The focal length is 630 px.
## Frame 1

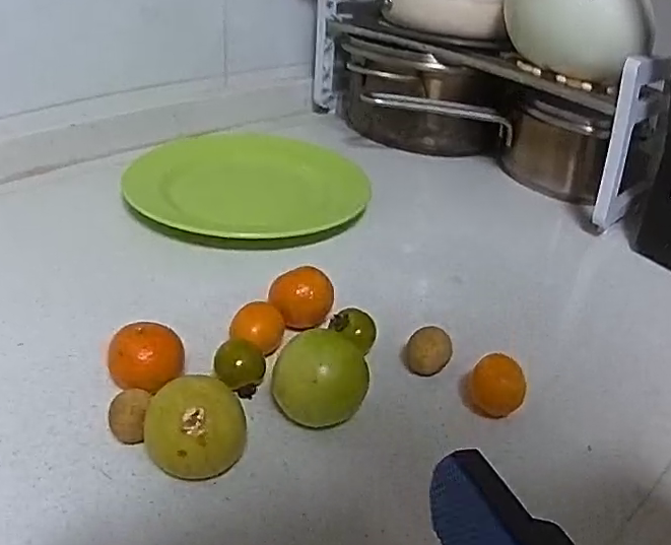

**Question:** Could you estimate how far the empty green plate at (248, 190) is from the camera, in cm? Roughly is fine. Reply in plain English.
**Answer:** Roughly 55 cm.

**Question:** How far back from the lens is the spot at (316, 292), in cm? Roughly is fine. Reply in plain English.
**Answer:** Depth: 38 cm.

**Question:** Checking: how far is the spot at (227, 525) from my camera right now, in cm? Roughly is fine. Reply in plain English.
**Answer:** Close to 26 cm.

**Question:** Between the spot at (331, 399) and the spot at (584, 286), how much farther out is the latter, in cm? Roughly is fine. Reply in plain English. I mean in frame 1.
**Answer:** Close to 18 cm.

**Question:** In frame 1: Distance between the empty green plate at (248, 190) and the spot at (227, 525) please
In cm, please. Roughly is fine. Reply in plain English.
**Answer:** 35 cm

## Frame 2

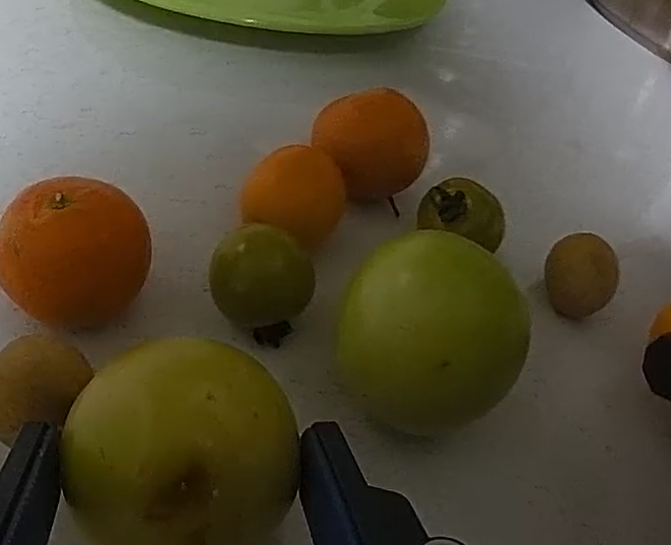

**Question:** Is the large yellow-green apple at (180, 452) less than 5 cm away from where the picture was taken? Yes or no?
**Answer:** no

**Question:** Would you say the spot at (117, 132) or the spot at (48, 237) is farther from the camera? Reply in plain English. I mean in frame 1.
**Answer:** It's the spot at (117, 132).

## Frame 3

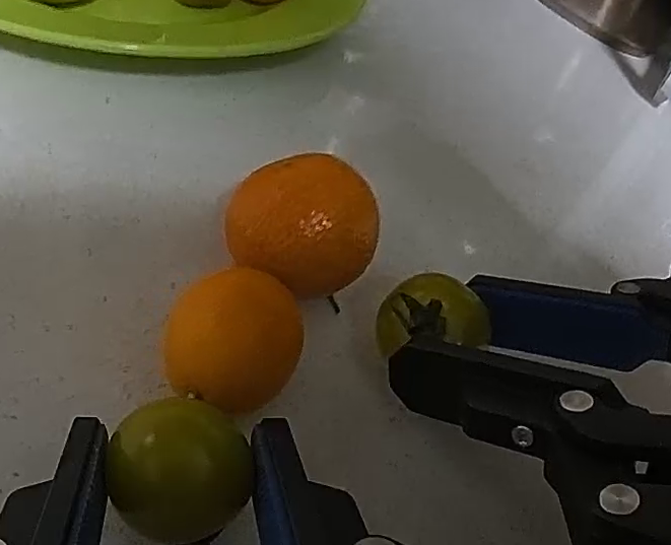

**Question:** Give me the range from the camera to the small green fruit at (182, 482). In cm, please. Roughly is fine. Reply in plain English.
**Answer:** I'd estimate 10 cm.

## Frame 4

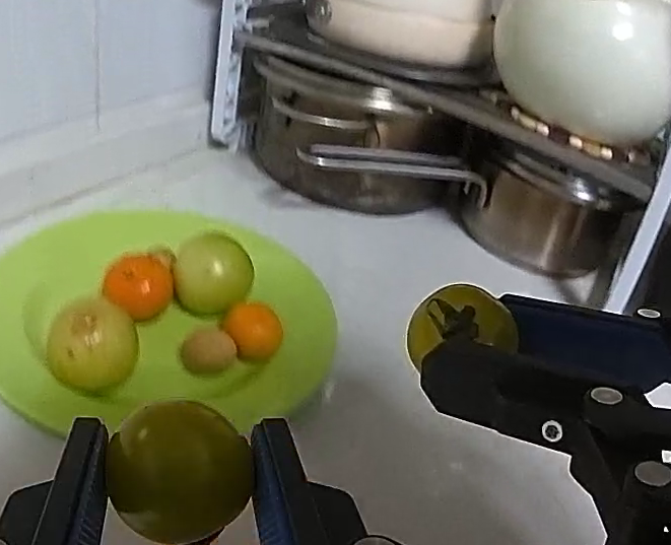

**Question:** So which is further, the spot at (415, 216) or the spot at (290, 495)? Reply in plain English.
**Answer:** The more distant is the spot at (415, 216).

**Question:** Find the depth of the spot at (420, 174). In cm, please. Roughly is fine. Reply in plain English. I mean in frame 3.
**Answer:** Roughly 23 cm.

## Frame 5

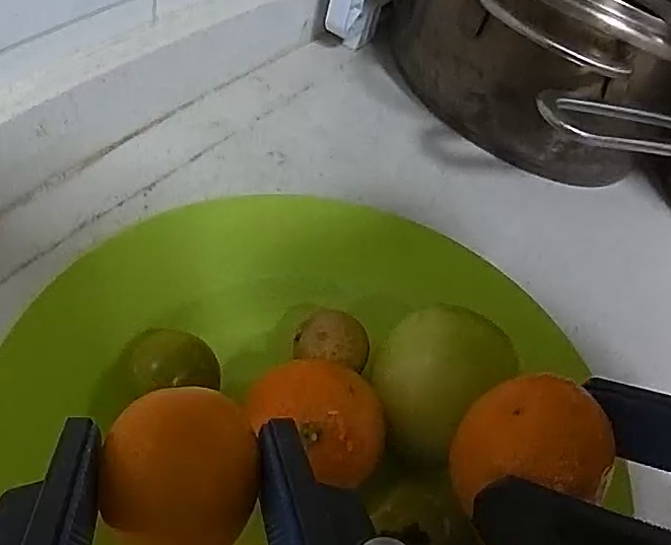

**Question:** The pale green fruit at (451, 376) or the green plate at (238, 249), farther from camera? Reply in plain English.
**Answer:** The green plate sits farther back.

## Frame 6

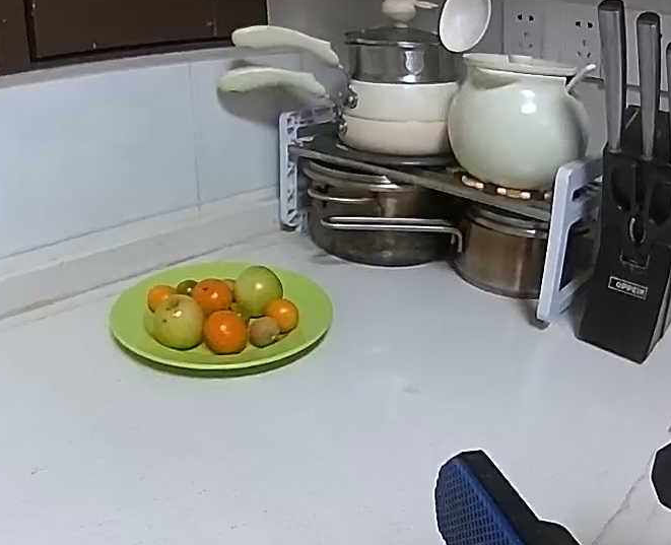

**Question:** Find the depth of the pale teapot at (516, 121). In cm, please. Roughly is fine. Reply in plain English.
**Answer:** Roughly 59 cm.

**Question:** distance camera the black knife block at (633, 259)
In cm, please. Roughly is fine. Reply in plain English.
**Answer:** 56 cm or so.

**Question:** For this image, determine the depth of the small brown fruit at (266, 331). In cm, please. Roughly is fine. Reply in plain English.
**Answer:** Roughly 56 cm.

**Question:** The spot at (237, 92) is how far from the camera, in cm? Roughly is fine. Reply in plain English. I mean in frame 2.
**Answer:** Looks like 25 cm.

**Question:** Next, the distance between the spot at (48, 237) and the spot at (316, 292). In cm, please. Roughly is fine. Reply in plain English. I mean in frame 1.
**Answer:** About 23 cm, straight-line.

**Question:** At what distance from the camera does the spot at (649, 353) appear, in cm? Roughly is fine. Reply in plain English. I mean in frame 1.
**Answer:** 41 cm from the camera.

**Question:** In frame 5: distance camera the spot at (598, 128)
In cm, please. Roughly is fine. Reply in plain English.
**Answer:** Roughly 26 cm.

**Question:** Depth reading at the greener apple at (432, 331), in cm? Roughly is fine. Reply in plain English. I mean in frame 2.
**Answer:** Close to 14 cm.

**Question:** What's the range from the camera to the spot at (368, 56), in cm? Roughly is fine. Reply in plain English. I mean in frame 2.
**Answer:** I'd estimate 29 cm.

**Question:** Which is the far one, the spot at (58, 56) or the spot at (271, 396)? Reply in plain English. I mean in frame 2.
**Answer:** The spot at (58, 56) is deeper.

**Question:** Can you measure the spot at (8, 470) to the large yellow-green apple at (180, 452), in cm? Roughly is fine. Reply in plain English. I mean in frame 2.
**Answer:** Looks like 3 cm.

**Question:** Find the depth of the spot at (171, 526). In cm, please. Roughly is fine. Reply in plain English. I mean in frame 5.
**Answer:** I'd say 10 cm.

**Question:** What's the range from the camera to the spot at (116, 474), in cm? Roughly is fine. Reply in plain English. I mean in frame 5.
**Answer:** It's about 10 cm away.

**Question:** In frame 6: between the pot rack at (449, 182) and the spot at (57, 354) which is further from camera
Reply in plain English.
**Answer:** It would be the pot rack at (449, 182).

